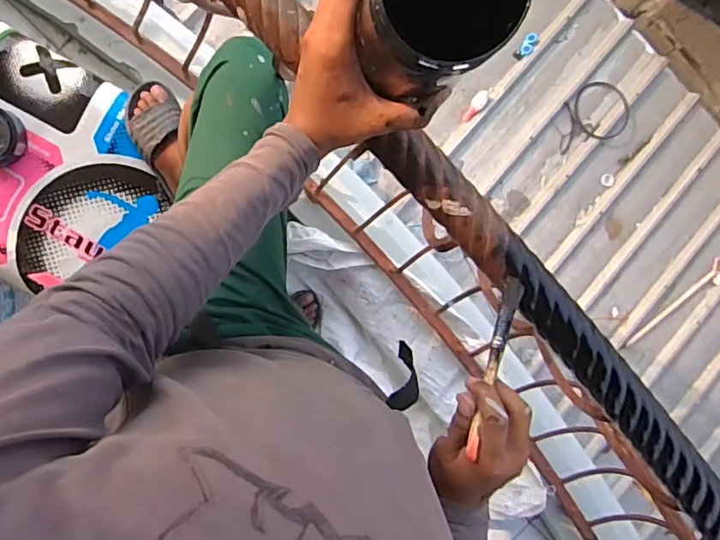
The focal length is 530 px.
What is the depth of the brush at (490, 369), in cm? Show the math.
Edge pixels: (516, 278), (467, 458)
True span across the line of sight ≈ 15.9 cm
Span in the image = √((516 - 467)² + (458 - 278)²) = 187 px
Distance from the camera = focal length × true span / span in the image = 530 × 15.9 / 187 = 45.1 cm
